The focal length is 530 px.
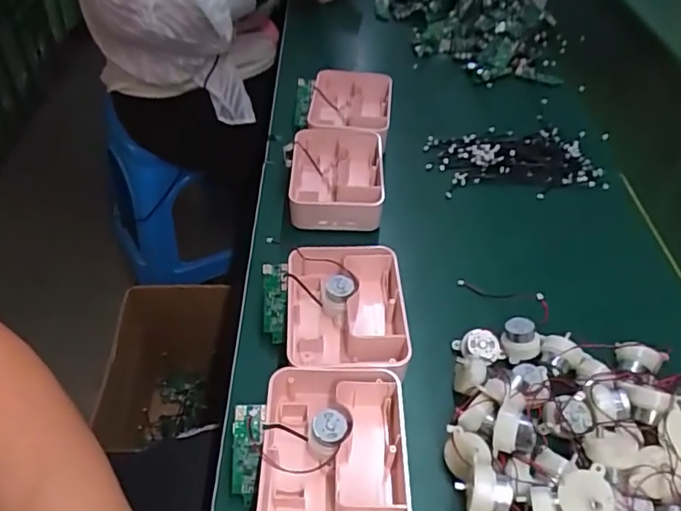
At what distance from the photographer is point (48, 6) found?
1.810 meters

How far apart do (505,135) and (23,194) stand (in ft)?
4.473

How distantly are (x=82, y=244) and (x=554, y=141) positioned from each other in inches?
51.36

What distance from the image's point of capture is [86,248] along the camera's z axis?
1.504 m

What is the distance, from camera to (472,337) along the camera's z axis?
0.449 metres

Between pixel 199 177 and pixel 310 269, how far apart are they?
2.210ft

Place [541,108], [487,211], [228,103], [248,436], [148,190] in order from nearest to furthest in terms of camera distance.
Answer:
[248,436] → [487,211] → [541,108] → [228,103] → [148,190]

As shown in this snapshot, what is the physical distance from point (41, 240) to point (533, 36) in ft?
4.422

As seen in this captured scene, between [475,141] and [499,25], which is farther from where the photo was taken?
[499,25]

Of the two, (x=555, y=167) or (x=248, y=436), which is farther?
(x=555, y=167)

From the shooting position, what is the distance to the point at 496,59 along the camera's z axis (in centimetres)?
78.3

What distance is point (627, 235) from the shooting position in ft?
2.066

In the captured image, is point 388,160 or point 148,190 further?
point 148,190

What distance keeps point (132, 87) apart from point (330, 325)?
0.707m

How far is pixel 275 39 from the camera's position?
1026 mm

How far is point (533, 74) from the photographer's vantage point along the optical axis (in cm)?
77.1

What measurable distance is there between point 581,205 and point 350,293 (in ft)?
1.078

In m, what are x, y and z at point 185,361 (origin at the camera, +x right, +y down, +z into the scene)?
(-0.337, 0.231, 1.157)

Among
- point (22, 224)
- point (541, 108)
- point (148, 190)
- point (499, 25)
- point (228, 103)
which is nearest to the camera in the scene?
point (541, 108)

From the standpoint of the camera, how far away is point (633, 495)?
14.12 inches

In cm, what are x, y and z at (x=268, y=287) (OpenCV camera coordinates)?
(-6.4, 2.9, 47.3)

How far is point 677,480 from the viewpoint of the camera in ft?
1.176

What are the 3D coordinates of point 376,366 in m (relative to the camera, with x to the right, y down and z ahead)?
(0.028, 0.085, 0.410)
